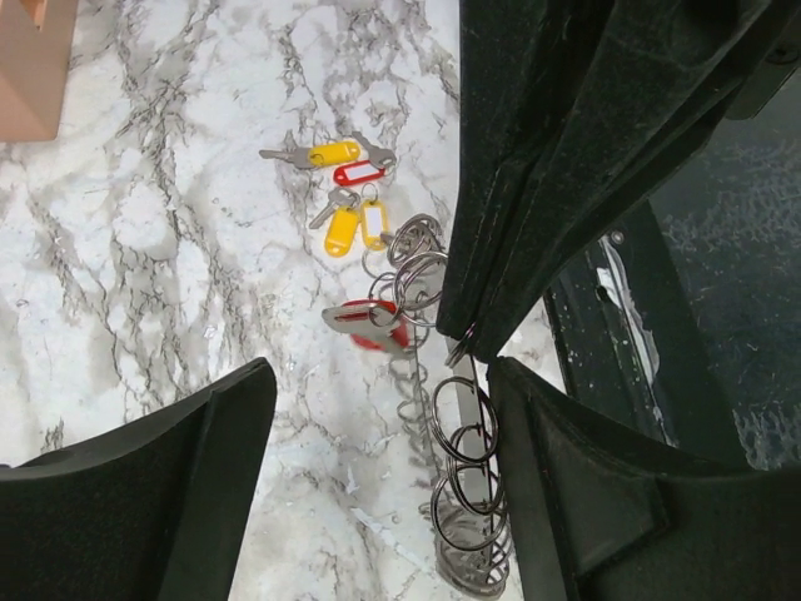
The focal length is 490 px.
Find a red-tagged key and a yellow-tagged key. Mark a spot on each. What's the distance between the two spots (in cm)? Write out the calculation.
Red-tagged key: at (359, 172), depth: about 45.1 cm
Yellow-tagged key: at (343, 226), depth: about 42.5 cm
Offset in the image plane: about 5.5 cm
Depth offset = 45.1 - 42.5 = 2.6 cm
Total distance = sqrt(offset in the image plane^2 + depth offset^2) = sqrt(5.5^2 + 2.6^2) = 6.1 cm
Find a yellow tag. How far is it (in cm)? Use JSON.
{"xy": [373, 213], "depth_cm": 43.4}
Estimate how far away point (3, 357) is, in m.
0.357
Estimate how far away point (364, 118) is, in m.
0.478
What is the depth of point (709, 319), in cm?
42.8
